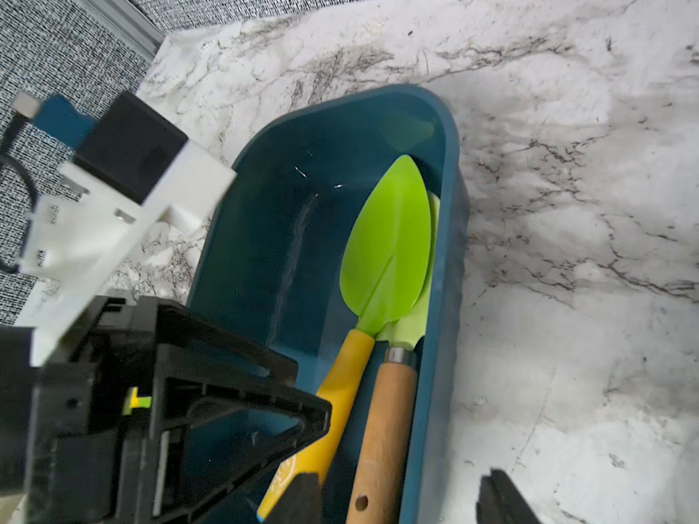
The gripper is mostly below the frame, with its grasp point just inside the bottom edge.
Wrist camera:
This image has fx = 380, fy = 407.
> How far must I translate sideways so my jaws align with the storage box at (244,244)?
106 millimetres to the left
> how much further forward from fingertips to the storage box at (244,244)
180 millimetres
